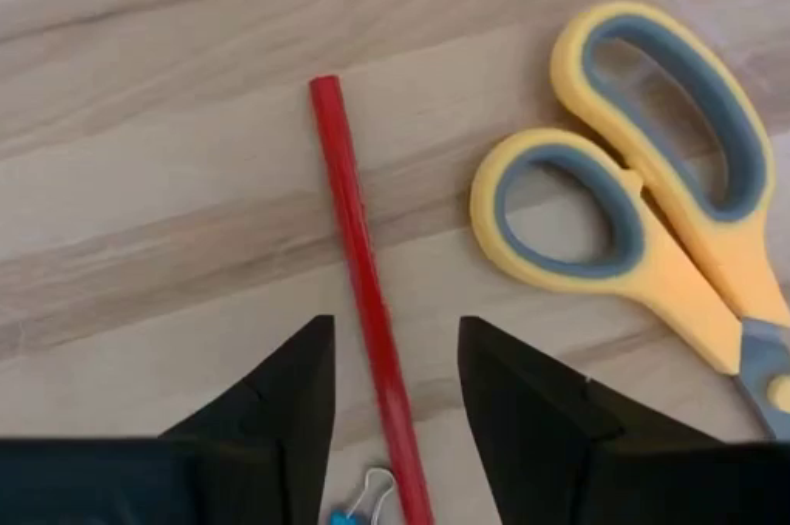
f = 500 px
Q1. Should the end effector go left or right so it's aligned with the yellow-handled scissors?
A1. right

Q2. Give the along-axis distance from the fingertip plane to the thin red pen. Answer in cm.
A2. roughly 3.0 cm

Q3. How far must I push the gripper forward so the fingertips line up with the yellow-handled scissors, in cm?
A3. roughly 2.1 cm

